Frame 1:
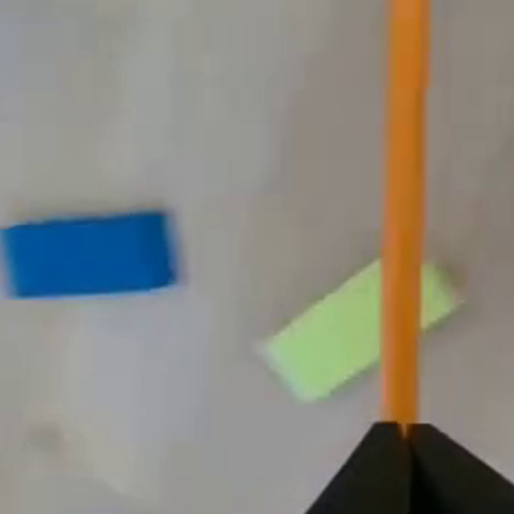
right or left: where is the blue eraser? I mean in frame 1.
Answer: left
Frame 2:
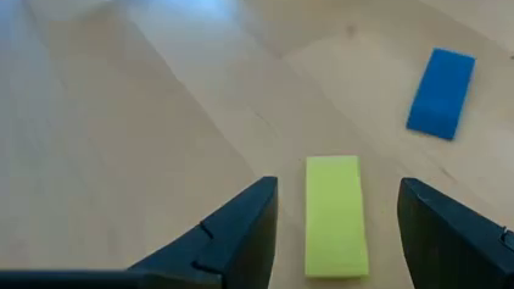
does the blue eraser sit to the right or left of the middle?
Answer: right
